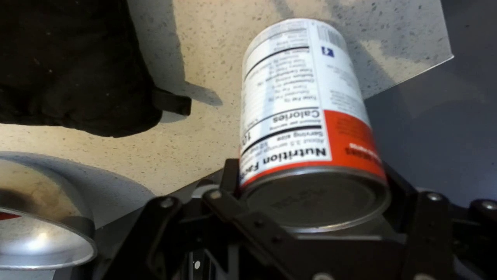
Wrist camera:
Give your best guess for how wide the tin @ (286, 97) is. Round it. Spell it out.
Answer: three inches
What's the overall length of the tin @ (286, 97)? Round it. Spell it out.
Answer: five inches
